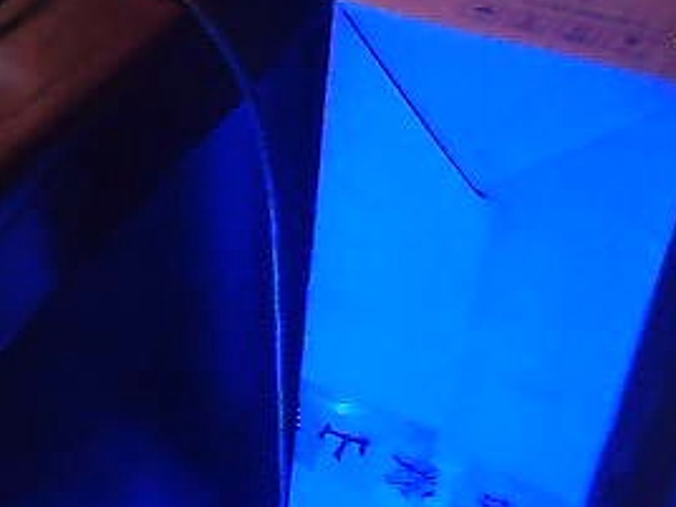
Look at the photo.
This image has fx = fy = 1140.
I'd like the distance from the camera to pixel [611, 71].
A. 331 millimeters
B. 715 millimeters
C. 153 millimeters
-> A
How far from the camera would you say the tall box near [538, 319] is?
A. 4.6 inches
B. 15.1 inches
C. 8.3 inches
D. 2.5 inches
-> B
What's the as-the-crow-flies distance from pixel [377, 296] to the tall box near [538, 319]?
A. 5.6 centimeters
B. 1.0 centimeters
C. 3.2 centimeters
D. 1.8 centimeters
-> A
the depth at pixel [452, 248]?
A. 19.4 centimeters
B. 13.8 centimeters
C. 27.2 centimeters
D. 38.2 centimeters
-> D
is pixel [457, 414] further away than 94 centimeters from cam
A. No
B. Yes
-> A
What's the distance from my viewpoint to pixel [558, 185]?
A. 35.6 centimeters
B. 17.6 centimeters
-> A
